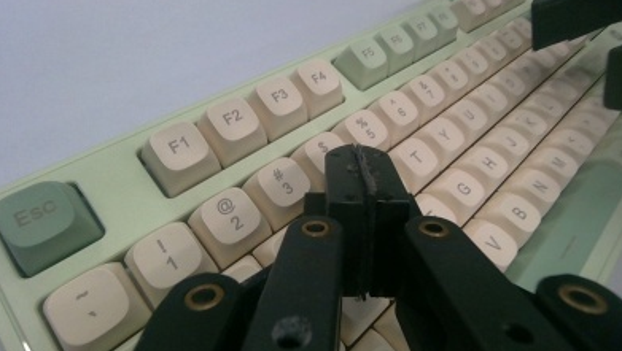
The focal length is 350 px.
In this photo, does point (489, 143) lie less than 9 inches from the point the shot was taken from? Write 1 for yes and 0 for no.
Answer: 1
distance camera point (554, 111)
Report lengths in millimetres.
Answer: about 154 millimetres
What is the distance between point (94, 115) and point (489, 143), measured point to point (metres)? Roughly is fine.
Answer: about 0.17 metres
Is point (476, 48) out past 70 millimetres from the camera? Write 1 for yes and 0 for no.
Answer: 1
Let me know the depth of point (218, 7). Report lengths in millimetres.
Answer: about 206 millimetres
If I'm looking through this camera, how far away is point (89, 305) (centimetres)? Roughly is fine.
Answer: about 8 centimetres
